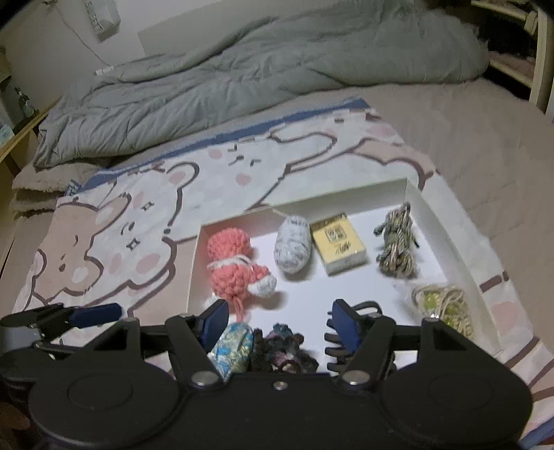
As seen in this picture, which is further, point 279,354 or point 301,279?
point 301,279

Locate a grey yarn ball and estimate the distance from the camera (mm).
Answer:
[292, 243], 317 mm

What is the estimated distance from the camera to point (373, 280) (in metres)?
0.303

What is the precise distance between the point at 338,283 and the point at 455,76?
2.988 ft

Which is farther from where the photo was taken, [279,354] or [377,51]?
[377,51]

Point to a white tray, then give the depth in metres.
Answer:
(434,232), 0.295 metres

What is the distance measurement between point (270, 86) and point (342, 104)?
0.235m

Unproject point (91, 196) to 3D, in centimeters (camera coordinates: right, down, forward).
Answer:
(-54.6, -12.5, 58.4)

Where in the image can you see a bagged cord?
(444, 304)

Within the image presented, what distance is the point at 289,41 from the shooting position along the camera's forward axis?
2.484 feet

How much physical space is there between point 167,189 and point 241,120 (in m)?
0.320

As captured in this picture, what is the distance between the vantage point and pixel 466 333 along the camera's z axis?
0.649ft

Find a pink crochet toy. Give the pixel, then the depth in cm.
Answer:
(234, 266), 30.1 cm

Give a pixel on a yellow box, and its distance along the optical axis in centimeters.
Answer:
(337, 243), 31.9 centimeters

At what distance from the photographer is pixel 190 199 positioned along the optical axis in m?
0.487

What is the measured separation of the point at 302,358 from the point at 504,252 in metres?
0.350

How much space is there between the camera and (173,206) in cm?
48.7

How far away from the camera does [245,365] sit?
208mm

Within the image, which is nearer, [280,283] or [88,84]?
[280,283]

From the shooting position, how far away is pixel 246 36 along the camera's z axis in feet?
2.671

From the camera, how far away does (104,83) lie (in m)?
0.723

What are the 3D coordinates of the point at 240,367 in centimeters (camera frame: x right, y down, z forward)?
(-3.6, 11.1, 20.5)

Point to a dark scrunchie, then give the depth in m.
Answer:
(281, 349), 0.219 m
